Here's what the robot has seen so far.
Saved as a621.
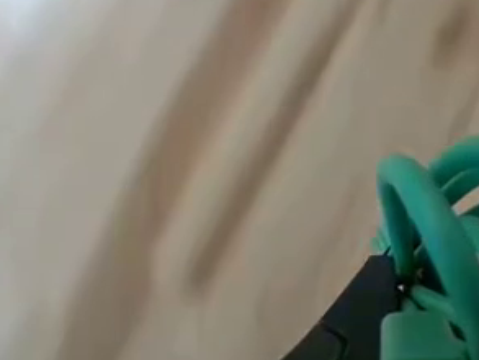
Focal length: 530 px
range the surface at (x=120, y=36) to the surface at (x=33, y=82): 2.7 inches
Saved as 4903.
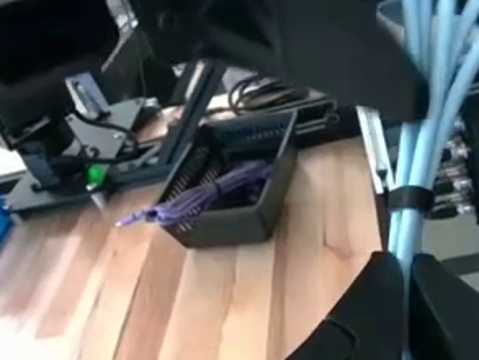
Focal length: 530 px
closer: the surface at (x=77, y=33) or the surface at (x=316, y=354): the surface at (x=316, y=354)
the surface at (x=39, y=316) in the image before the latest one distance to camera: 14.5 inches
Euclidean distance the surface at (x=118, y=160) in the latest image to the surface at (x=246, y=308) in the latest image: 12.0 inches
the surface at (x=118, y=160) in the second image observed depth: 26.6 inches
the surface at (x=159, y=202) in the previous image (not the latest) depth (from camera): 14.3 inches
